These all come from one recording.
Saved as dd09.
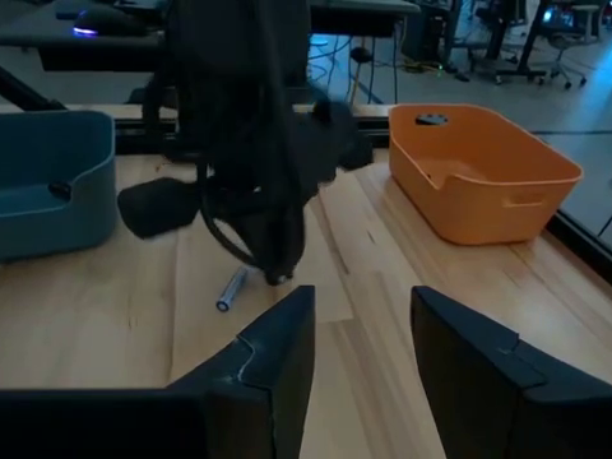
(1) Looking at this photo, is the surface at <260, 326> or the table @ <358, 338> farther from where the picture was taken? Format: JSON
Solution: {"estimate": "table @ <358, 338>"}
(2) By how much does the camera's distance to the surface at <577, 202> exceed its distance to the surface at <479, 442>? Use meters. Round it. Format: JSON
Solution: {"estimate_m": 2.12}
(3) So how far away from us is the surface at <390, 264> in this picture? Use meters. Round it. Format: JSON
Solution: {"estimate_m": 0.38}
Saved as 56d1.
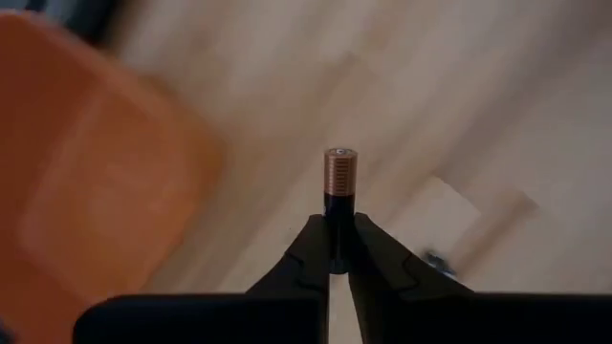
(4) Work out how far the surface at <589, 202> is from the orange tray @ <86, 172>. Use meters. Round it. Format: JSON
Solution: {"estimate_m": 0.35}
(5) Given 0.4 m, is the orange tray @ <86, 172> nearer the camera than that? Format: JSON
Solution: {"estimate": true}
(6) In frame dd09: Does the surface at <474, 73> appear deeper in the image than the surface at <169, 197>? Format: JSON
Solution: {"estimate": true}
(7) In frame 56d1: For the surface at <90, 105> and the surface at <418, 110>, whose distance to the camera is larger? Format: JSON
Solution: {"estimate": "surface at <90, 105>"}
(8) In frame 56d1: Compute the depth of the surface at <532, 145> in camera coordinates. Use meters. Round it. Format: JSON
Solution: {"estimate_m": 0.19}
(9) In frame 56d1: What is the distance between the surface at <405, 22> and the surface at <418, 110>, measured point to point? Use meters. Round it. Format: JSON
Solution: {"estimate_m": 0.06}
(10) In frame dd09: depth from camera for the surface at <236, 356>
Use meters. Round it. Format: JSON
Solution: {"estimate_m": 0.07}
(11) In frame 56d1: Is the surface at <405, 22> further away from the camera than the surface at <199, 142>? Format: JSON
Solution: {"estimate": false}
